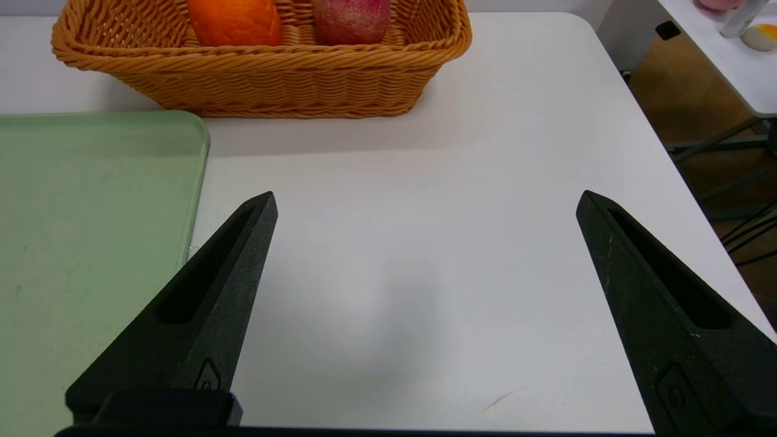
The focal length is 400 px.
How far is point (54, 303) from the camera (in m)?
0.254
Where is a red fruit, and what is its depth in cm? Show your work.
Location: (352, 20)
Edge pixels: (315, 22), (388, 22)
Size in pixels = 388 - 315 = 73 px
Real size ≈ 6.6 cm
Depth = focal length × real size / size in pixels = 400 × 6.6 / 73 = 36.2 cm
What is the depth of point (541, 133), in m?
0.367
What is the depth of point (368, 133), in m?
0.355
